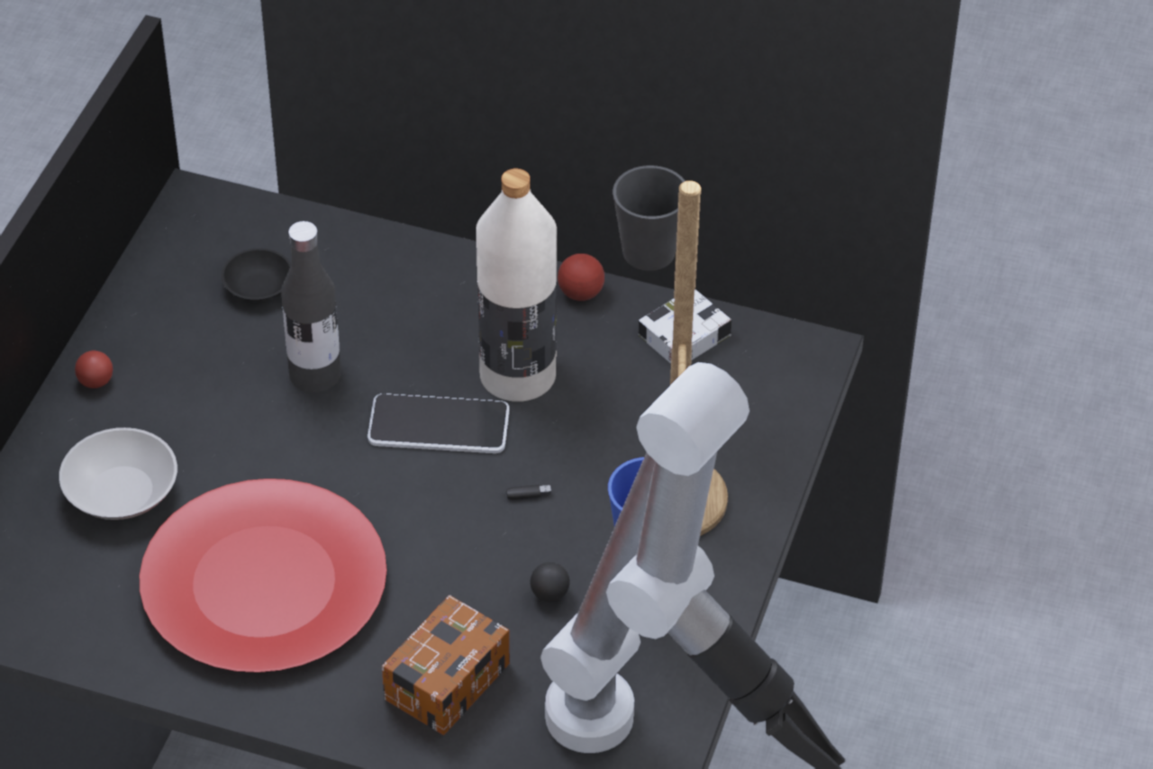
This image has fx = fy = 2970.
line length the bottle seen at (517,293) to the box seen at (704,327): 0.28 m
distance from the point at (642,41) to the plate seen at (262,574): 0.90 m
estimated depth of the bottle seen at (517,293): 3.27 m
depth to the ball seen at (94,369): 3.38 m
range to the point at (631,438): 3.36 m
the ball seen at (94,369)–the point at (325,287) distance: 0.29 m
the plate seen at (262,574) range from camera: 3.22 m
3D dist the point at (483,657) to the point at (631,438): 0.39 m
